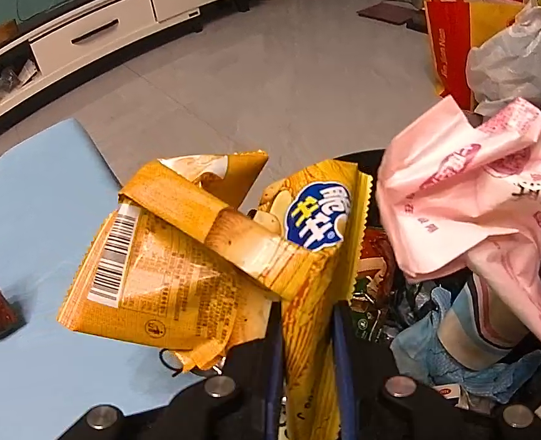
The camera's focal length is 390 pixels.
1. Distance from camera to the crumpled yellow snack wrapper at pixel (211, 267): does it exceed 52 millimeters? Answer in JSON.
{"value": true}
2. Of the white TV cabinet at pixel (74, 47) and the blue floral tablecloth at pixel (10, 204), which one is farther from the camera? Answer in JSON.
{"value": "white TV cabinet"}
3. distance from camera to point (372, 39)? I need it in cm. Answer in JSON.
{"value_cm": 147.9}
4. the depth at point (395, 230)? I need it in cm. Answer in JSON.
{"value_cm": 12.1}
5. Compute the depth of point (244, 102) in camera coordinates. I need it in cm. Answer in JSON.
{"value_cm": 121.7}
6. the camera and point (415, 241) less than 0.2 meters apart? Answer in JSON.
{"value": true}
